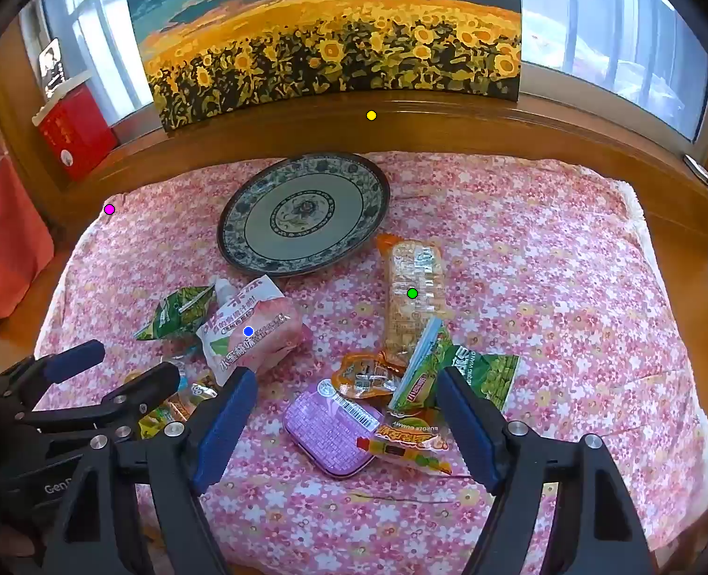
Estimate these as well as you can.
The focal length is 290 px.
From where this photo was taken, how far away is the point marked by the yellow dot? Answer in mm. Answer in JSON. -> {"estimate_mm": 270}
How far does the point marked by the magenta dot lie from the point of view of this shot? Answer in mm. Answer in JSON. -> {"estimate_mm": 348}
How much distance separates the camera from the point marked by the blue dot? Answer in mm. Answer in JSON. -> {"estimate_mm": 172}
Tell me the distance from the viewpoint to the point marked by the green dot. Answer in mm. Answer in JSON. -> {"estimate_mm": 188}
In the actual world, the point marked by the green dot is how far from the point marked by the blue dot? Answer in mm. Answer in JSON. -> {"estimate_mm": 109}
